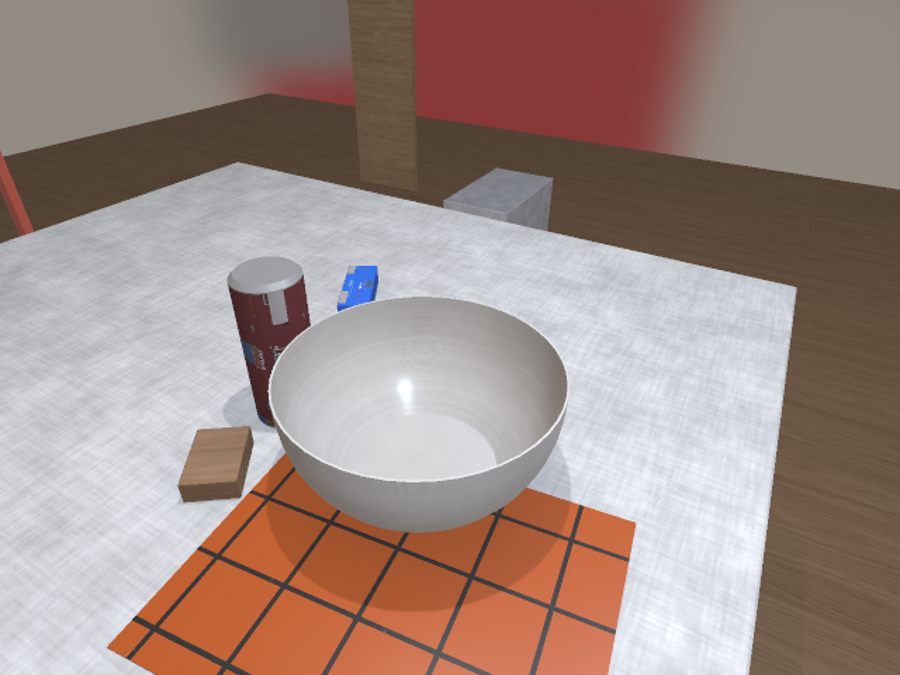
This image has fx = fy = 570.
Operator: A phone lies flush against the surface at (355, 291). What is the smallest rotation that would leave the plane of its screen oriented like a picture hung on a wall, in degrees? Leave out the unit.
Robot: 90
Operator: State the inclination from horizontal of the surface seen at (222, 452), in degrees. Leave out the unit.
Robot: 0
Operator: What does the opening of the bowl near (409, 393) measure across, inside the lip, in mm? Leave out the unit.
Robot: 195
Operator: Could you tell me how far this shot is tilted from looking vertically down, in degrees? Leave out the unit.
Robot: 56
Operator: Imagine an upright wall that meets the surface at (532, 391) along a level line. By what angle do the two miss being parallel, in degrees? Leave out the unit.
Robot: 22
